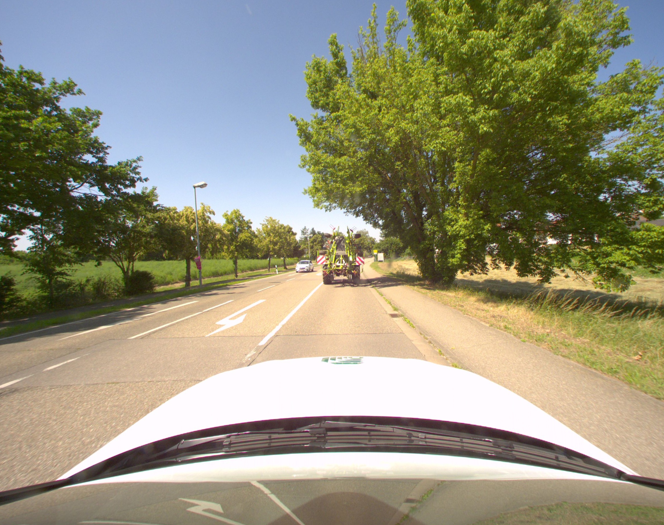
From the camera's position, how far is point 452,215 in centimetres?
969

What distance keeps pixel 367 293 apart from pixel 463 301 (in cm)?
402

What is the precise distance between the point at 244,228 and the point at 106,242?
16.7 m

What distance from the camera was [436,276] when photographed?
14.7m

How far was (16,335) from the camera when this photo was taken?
601 cm

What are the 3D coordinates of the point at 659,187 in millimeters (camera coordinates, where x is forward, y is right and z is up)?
(7710, 10179, 2306)

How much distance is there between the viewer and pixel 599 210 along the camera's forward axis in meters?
8.30

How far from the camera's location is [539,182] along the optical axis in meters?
9.00

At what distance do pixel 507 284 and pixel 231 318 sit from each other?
2303 cm

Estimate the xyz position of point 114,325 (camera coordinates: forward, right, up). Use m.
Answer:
(6.68, -5.45, -1.56)

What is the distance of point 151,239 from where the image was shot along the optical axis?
20.4m

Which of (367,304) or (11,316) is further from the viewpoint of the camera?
(11,316)

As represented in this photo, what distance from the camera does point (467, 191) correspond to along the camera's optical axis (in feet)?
28.6

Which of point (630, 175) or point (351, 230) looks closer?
point (630, 175)

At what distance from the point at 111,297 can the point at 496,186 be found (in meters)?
20.3

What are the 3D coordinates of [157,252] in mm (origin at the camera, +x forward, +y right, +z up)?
(19299, -12744, 746)

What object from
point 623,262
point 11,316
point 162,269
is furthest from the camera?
point 162,269

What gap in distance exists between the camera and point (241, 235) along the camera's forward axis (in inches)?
1224

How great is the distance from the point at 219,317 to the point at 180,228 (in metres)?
15.1

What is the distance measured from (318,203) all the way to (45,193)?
42.4 feet

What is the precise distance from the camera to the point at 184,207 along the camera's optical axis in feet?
70.9

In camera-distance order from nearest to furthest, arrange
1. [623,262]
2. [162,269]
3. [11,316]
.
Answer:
[623,262], [11,316], [162,269]

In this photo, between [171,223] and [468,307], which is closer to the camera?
[468,307]
